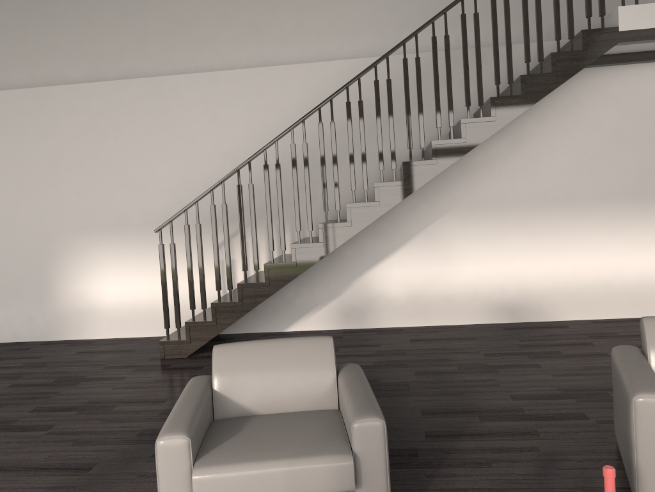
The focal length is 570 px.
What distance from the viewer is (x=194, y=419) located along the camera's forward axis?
2.44m

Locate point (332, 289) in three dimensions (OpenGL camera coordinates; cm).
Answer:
(6, -73, -640)

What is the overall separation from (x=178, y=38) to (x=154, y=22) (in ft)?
1.26

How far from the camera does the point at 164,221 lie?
657cm

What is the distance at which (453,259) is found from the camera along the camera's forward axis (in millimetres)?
6243

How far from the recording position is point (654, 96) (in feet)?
19.5

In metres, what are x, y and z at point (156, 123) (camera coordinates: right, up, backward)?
(-1.97, 1.15, -6.53)

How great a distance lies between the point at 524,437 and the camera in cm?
328

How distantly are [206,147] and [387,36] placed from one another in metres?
2.71

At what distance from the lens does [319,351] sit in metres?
2.97

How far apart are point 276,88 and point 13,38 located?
13.3 feet

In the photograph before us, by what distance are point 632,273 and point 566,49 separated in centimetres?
247

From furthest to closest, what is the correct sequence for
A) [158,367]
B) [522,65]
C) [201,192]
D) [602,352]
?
1. [201,192]
2. [522,65]
3. [158,367]
4. [602,352]

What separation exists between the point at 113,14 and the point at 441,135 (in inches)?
185

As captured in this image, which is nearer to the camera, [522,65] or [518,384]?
[518,384]

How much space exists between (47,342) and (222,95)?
3.56 metres

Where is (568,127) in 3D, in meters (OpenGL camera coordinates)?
(2.58, 1.03, -6.06)

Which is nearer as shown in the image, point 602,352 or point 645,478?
point 645,478

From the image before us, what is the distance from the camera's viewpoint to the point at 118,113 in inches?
259

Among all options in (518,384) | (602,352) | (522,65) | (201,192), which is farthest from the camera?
(201,192)

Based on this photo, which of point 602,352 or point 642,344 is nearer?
point 642,344

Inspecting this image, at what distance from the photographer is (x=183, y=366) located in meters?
5.26

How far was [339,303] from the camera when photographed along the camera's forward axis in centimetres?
639
